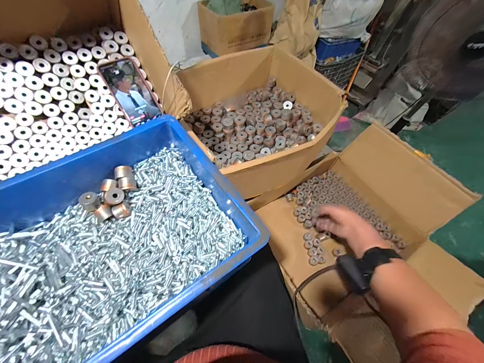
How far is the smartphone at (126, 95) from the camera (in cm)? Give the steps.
Edge pixels: (113, 60), (146, 121)
Physical size parallel to the image plane ≈ 15.7 cm
Apparent size = √((146 - 113)² + (121 - 60)²) = 69 px
Focal length ≈ 200 px
Distance from the camera = focal length × physical size / apparent size = 200 × 15.7 / 69 = 45.5 cm
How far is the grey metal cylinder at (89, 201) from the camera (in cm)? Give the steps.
Edge pixels: (78, 201), (101, 201)
Physical size parallel to the image plane ≈ 4.1 cm
Apparent size = 101 - 78 = 23 px
Distance from the camera = focal length × physical size / apparent size = 200 × 4.1 / 23 = 35.7 cm
